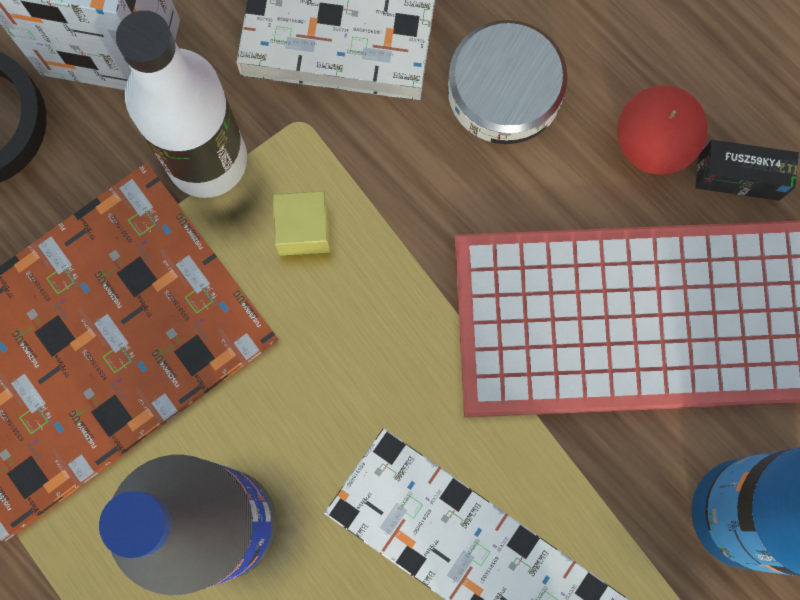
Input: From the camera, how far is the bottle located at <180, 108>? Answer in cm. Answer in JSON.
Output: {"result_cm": 74.2}
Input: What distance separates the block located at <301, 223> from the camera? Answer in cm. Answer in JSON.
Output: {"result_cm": 86.0}
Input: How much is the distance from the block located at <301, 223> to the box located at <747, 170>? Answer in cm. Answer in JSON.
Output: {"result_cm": 31.5}
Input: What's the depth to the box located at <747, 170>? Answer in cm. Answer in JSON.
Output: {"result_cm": 86.7}
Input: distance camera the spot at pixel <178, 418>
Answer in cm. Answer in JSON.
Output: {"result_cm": 87.2}
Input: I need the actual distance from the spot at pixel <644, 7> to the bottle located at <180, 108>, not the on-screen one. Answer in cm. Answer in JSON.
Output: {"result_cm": 38.1}
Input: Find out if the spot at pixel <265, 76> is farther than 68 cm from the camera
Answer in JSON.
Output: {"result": true}
